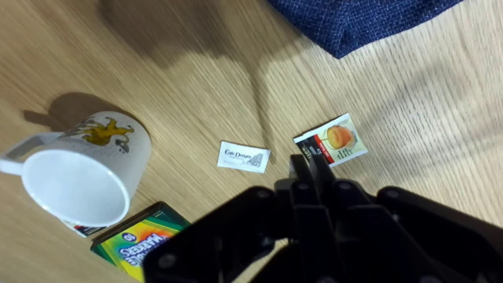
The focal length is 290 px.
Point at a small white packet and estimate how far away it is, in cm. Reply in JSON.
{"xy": [243, 157], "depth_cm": 33.2}
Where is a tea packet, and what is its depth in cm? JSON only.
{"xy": [340, 138], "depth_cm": 30.9}
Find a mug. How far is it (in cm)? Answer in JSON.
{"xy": [104, 143], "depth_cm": 26.0}
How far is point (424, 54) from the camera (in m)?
0.256
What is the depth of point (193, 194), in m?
0.375
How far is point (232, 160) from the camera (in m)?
0.337
